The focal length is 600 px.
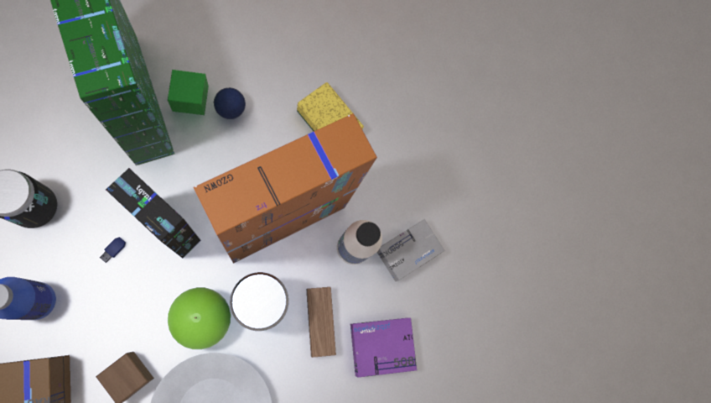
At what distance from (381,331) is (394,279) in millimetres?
82

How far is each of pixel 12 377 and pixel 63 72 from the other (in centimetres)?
43.6

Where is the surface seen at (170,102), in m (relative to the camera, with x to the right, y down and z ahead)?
(-0.267, -0.142, 0.862)

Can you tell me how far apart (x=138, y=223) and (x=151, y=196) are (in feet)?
0.618

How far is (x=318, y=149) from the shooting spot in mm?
624

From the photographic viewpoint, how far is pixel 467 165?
0.948 metres

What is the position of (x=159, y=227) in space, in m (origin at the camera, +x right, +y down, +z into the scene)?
(-0.225, 0.029, 0.685)

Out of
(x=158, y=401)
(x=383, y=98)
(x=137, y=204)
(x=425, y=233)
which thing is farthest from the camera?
(x=383, y=98)

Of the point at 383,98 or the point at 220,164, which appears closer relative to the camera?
the point at 220,164

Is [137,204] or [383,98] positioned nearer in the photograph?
[137,204]

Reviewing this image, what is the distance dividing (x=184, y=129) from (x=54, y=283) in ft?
0.923

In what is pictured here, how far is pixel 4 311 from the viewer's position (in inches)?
28.12

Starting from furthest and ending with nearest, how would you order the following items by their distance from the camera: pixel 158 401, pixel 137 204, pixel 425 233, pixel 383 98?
pixel 383 98, pixel 425 233, pixel 158 401, pixel 137 204

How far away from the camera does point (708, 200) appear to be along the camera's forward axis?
39.23 inches

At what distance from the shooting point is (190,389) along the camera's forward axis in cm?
82.0

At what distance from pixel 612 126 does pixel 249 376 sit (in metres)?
0.706

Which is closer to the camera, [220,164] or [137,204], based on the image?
[137,204]

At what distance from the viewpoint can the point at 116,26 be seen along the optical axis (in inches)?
24.96

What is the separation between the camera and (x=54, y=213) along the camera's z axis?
83.6 cm

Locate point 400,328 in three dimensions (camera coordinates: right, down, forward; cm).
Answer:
(6.4, 18.2, 85.4)

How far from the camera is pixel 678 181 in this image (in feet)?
3.266

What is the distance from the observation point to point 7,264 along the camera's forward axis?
2.699 ft

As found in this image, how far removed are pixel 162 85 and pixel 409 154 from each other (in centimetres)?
39.3
